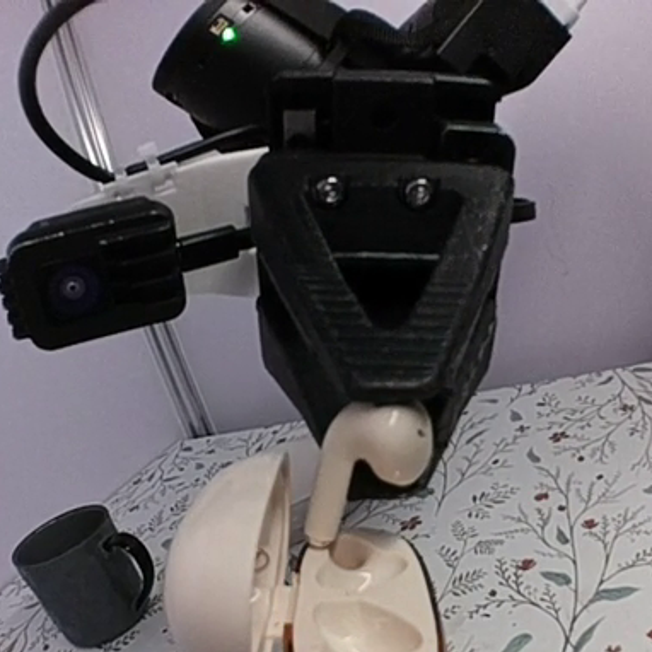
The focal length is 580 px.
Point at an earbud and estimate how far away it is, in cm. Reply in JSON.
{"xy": [384, 436], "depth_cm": 9.3}
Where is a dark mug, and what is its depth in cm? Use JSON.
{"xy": [87, 570], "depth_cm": 38.6}
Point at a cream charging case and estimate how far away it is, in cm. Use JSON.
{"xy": [354, 623], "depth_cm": 8.1}
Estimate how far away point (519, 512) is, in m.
0.416
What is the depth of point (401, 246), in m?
0.138
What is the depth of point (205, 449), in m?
0.785
